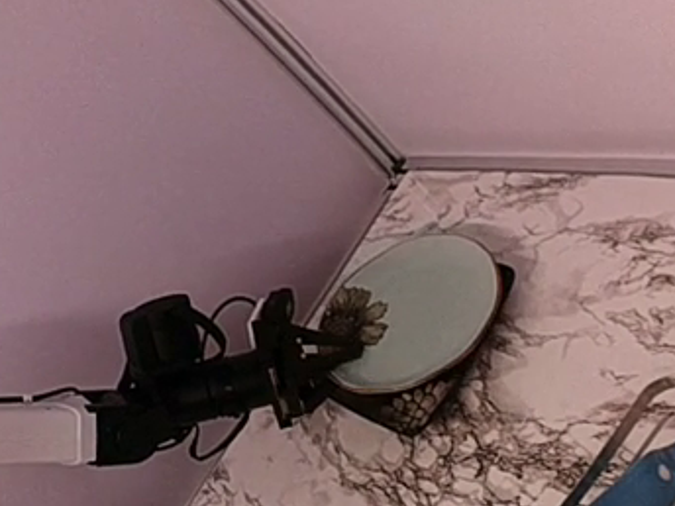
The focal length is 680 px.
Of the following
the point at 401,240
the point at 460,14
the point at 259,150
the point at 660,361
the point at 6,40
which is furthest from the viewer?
the point at 259,150

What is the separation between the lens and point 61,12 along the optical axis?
73.1 centimetres

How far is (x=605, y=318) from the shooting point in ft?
1.822

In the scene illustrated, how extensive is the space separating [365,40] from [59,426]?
54.7 centimetres

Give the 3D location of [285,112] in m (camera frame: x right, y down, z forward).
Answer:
(-0.071, -0.192, 0.911)

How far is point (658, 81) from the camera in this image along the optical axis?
0.553 metres

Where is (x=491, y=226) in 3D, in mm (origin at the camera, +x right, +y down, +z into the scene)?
(170, -30, 737)

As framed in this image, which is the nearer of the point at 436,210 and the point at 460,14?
the point at 460,14

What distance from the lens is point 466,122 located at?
810mm

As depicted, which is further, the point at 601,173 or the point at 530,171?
the point at 530,171

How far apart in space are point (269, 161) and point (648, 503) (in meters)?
0.722

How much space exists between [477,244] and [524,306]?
93 mm

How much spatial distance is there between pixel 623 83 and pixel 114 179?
579mm

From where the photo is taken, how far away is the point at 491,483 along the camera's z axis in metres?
0.528

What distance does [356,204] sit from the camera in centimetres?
98.8

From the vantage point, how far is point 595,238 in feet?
2.032

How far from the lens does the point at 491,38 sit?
25.59 inches

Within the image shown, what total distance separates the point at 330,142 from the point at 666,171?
48.5cm

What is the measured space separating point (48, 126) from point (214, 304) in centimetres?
31.4

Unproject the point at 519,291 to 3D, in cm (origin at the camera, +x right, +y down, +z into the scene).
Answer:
(17.8, 3.7, 64.8)

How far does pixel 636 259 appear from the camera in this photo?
57.0cm

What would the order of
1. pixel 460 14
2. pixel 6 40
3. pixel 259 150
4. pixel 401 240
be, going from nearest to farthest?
pixel 460 14, pixel 6 40, pixel 401 240, pixel 259 150

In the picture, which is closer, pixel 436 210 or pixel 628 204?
pixel 628 204
